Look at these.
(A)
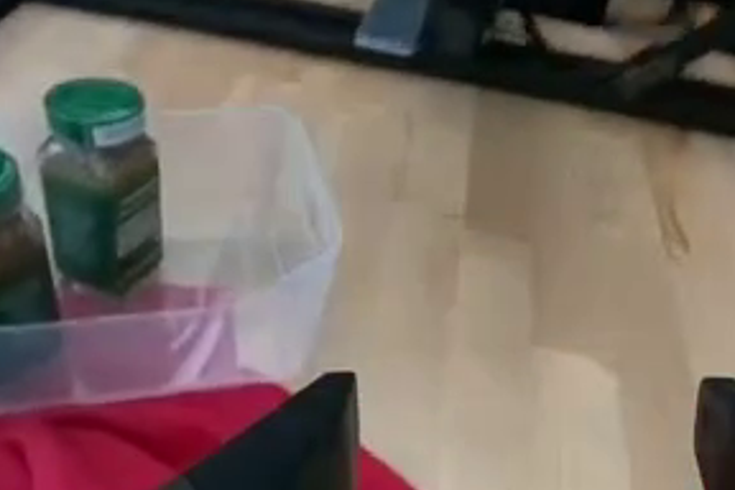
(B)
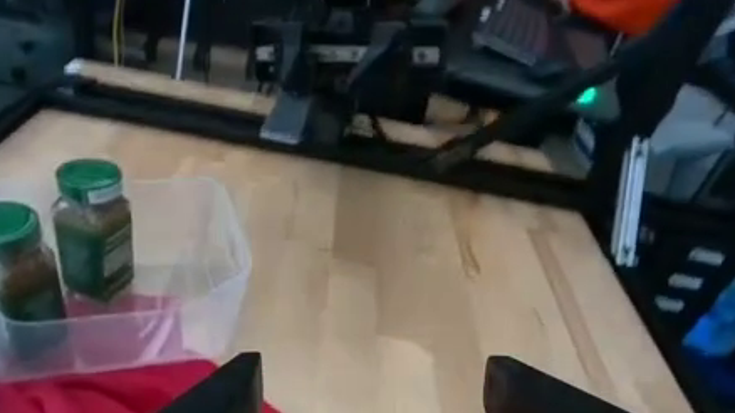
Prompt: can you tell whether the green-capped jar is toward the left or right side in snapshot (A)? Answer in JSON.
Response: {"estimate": "left"}

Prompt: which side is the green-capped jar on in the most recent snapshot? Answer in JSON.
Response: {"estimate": "left"}

